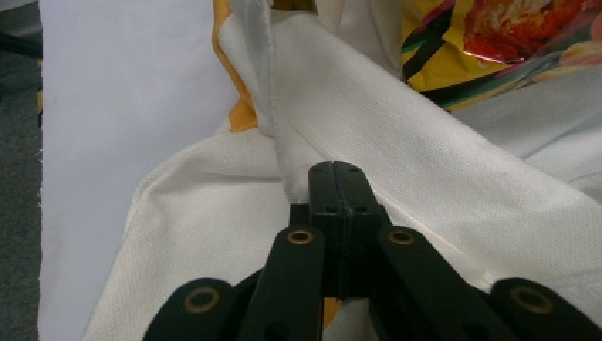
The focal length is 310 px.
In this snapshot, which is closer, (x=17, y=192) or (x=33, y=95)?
(x=17, y=192)

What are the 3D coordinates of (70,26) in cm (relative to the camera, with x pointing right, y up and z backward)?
(-14.0, 8.8, -18.6)

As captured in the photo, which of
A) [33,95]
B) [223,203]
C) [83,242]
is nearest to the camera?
[223,203]

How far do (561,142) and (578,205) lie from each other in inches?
1.22

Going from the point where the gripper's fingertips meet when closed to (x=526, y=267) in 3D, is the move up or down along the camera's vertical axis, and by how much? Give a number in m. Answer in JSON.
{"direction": "down", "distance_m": 0.021}

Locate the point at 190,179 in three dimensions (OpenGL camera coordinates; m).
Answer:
(-0.036, -0.003, -0.103)

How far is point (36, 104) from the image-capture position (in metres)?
1.011

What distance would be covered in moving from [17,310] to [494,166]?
1.089m

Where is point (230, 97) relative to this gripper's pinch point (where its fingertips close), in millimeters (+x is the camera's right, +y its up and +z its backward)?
(-45, 42, -38)

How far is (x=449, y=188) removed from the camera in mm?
94

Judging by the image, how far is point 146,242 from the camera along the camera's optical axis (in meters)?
0.087

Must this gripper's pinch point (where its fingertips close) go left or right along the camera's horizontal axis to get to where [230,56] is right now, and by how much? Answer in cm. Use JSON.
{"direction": "left", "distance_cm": 3.6}

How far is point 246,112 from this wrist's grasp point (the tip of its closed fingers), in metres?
0.046

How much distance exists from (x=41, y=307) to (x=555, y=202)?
175 millimetres

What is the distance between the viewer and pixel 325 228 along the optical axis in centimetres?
7.8

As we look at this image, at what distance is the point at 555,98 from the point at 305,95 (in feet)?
0.294

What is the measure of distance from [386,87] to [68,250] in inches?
5.31

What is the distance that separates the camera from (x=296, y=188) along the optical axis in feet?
0.335

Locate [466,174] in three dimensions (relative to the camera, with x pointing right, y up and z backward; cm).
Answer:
(5.0, -0.1, -9.2)

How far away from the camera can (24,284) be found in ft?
2.602

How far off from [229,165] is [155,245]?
3.4 cm

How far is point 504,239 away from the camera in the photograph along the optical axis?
88 millimetres

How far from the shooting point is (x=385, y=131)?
0.098 meters

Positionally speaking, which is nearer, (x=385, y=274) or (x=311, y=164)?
(x=385, y=274)

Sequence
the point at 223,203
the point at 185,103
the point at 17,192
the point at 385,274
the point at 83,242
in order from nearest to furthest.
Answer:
the point at 385,274 → the point at 223,203 → the point at 83,242 → the point at 185,103 → the point at 17,192

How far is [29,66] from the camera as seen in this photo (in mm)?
1091

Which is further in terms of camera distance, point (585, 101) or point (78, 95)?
point (78, 95)
